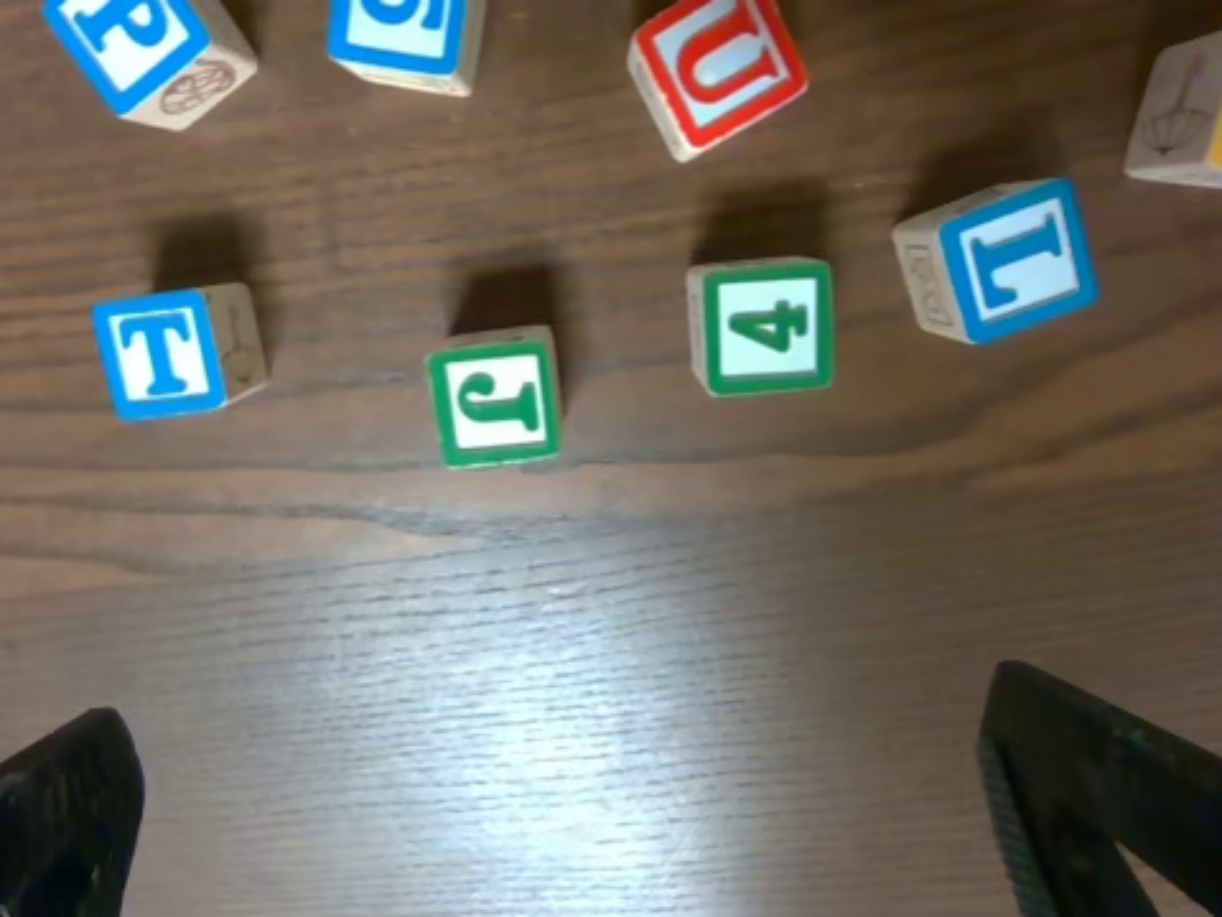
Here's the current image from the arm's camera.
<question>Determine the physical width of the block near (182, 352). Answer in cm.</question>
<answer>4.0 centimetres</answer>
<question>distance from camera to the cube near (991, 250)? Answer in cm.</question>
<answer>18.9 centimetres</answer>
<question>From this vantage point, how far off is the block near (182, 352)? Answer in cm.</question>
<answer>20.7 centimetres</answer>
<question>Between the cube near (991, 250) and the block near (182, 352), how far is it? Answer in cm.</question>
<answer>19.6 centimetres</answer>
